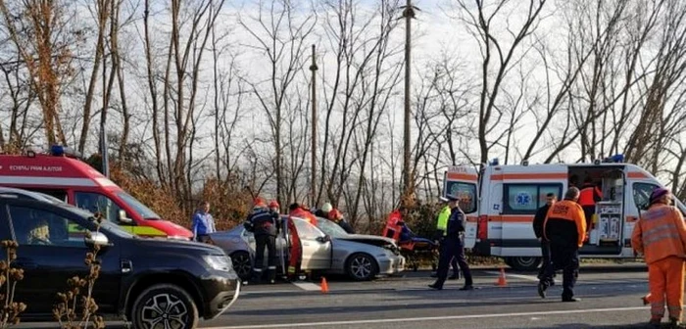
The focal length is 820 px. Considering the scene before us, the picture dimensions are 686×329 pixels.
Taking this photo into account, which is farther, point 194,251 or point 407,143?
point 407,143

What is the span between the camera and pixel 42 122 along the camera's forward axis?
88.1 feet

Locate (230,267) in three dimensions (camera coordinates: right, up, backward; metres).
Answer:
(-1.27, -1.17, -9.26)

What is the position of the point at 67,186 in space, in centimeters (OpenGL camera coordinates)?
(-481, -38, -1431)

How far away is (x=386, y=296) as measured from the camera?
1316 centimetres

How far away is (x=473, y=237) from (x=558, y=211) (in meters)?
7.38

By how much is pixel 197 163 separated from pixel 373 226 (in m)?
11.8

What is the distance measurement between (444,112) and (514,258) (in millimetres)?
20020

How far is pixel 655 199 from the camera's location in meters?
9.43

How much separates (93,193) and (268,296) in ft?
12.0

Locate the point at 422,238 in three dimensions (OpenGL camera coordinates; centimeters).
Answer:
(206, -191, -2120)

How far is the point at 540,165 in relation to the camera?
1902cm

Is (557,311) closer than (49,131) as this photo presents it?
Yes

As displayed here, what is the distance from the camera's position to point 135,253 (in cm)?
858

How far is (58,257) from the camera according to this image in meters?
8.32

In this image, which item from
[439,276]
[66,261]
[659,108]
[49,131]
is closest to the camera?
[66,261]

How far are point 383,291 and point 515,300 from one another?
247 cm

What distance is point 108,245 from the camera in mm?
8391

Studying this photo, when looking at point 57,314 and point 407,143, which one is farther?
point 407,143

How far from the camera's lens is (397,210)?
22688mm

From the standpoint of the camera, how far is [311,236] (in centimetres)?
1617

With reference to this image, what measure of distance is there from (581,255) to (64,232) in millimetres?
13495

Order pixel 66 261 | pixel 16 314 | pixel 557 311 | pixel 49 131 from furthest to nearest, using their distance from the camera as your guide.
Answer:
pixel 49 131 > pixel 557 311 > pixel 66 261 > pixel 16 314
